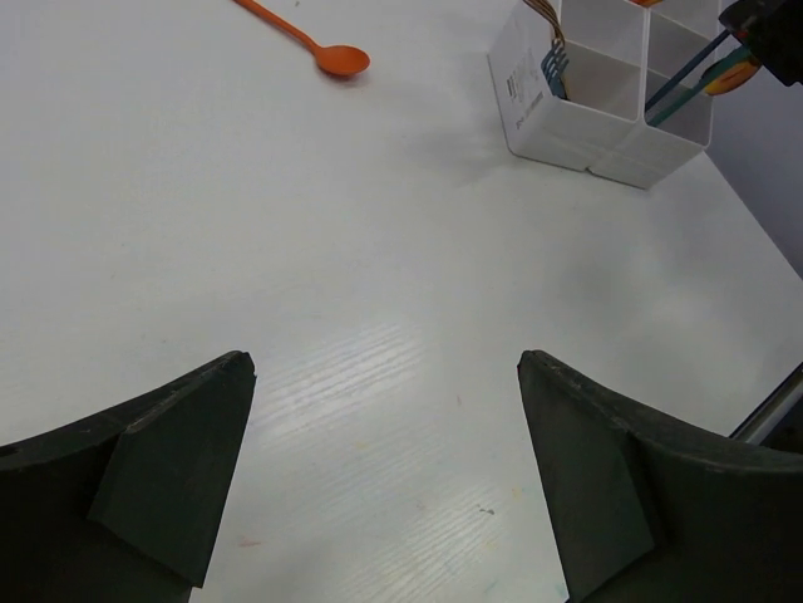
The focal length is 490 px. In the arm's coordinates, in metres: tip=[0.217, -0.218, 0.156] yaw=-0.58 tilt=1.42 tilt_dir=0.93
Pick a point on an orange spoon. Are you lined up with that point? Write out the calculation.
Orange spoon: pixel (344, 62)
Where the gripper would land if lowered vertically: (293, 462)
Offset right in the picture ≈ 0.003 m
Offset up in the picture ≈ 0.319 m
Picture right, in the arm's axes = (cos(yaw), sin(yaw)) = (cos(-0.58), sin(-0.58)) = (0.836, -0.548)
Picture up, in the arm's axes = (-sin(yaw), cos(yaw)) = (0.548, 0.836)
Move = offset right × picture right + offset up × picture up = 0.003 × (0.836, -0.548) + 0.319 × (0.548, 0.836) = (0.177, 0.265) m
New position = tip + move = (0.217, -0.218) + (0.177, 0.265) = (0.394, 0.047) m
Length of the move = √(0.177² + 0.265²) = 0.319 m
Lined up (within 0.02 m)? 0.319 ≥ 0.02, so no
